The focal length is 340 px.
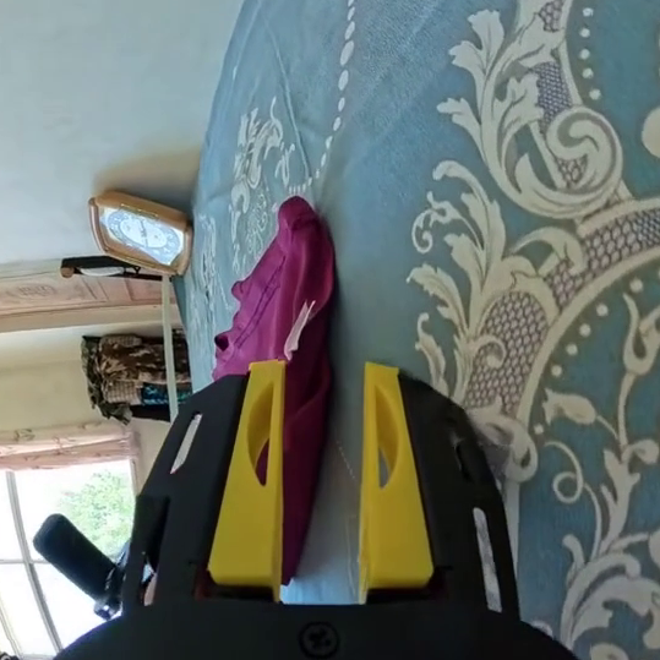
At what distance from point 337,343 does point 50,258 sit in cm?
182.9

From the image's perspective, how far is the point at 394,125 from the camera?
0.182 m

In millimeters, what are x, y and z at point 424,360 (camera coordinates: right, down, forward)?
(48, 15, 170)

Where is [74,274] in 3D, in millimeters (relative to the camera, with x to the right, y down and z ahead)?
(-1439, -355, 1616)

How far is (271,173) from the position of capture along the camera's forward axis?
396mm

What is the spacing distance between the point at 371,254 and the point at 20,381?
4.168 m

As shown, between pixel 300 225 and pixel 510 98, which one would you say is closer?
pixel 510 98

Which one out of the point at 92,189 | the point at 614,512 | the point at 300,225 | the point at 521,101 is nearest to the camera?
the point at 614,512

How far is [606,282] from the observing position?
3.47 inches

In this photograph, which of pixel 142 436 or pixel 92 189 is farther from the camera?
pixel 142 436

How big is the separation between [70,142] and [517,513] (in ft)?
3.986

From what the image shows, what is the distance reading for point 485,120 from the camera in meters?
0.124

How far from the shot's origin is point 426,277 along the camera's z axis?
167 mm

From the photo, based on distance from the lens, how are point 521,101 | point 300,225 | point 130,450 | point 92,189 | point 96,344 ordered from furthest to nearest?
point 130,450
point 96,344
point 92,189
point 300,225
point 521,101

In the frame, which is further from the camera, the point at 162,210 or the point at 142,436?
the point at 142,436

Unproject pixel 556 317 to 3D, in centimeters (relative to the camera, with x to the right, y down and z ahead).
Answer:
(7.9, -0.6, 10.5)

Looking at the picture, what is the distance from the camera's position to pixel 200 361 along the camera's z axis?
3.624 ft

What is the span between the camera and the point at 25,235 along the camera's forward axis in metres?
1.065

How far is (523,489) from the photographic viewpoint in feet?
0.370

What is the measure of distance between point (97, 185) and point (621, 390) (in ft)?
4.410

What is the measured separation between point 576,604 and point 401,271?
176 mm

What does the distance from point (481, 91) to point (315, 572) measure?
15.37 inches

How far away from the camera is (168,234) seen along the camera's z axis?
1.173 m
